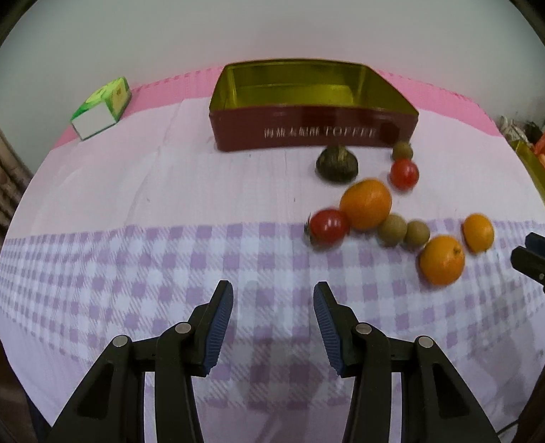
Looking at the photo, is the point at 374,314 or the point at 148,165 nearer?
the point at 374,314

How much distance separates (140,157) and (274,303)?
0.776 ft

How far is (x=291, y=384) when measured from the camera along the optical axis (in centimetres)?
11.1

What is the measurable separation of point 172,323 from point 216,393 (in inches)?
2.33

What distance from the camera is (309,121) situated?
198mm

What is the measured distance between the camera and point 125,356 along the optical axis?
5.3 centimetres

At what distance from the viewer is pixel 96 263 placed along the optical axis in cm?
15.5

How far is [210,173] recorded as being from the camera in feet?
0.686

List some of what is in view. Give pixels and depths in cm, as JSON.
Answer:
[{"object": "tablecloth", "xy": [128, 209], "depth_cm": 19.0}, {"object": "red tomato", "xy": [328, 226], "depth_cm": 14.7}]

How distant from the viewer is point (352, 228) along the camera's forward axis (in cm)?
17.0

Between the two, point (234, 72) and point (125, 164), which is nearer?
point (125, 164)

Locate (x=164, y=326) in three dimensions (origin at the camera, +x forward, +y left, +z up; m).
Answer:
(0.132, 0.078, -0.075)

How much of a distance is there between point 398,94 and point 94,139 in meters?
0.501

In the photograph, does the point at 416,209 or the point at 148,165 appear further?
the point at 148,165

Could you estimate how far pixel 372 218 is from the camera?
14.6cm

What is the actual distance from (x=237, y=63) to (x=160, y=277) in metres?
0.318

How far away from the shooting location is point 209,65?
0.381m

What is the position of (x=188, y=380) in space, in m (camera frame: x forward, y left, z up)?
(0.052, 0.027, -0.050)
